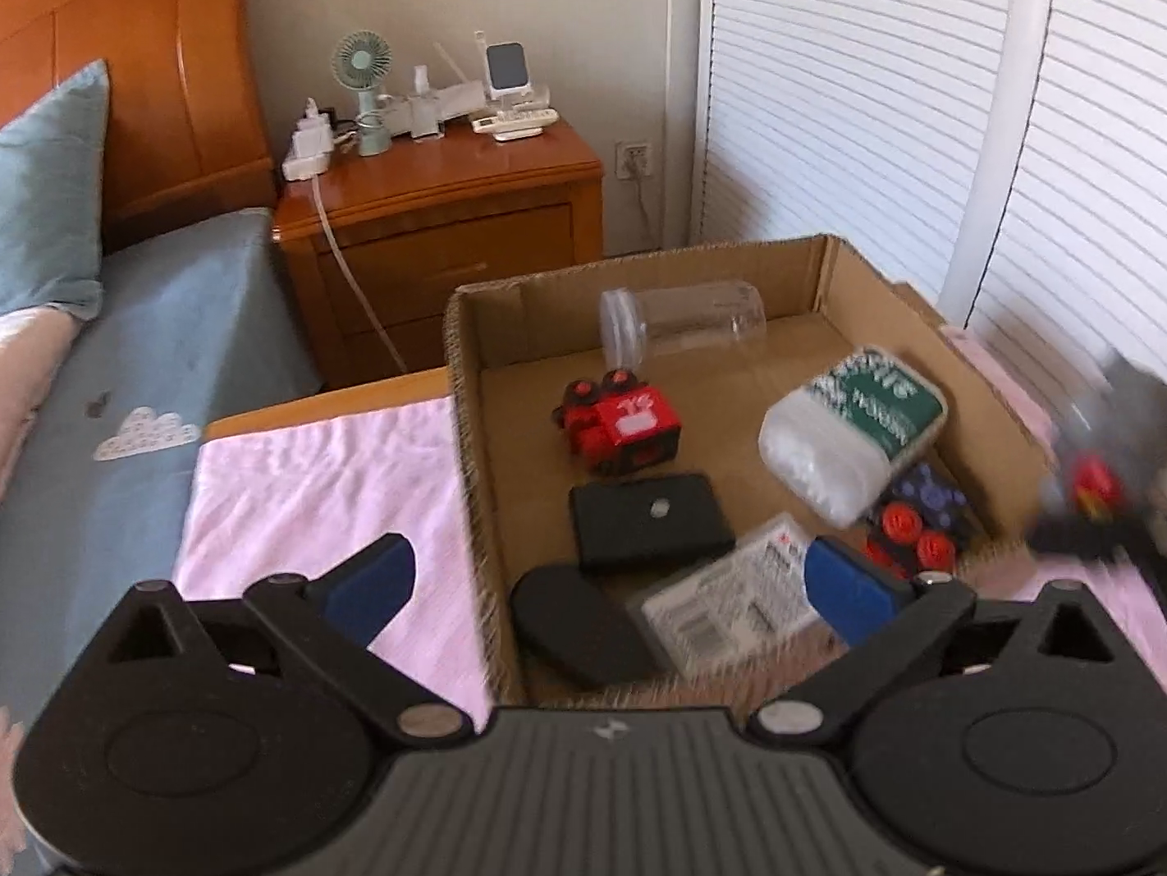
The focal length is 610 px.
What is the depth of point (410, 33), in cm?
92.6
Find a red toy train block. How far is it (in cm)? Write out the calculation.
Location: (619, 424)
Edge pixels: (567, 437), (670, 405)
Apparent size = sqrt((670 - 567)**2 + (437 - 405)**2) = 108 px
Actual size ~ 5.4 cm
Depth = focal length * actual size / apparent size = 610 * 5.4 / 108 = 30.5 cm
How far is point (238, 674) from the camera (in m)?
0.061
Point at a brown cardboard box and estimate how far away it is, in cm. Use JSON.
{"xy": [519, 338], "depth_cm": 36.4}
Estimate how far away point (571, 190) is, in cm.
84.3
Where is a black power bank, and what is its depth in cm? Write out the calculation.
Location: (669, 520)
Edge pixels: (574, 531), (723, 514)
Apparent size = sqrt((723 - 574)**2 + (531 - 514)**2) = 150 px
Actual size ~ 6.7 cm
Depth = focal length * actual size / apparent size = 610 * 6.7 / 150 = 27.2 cm
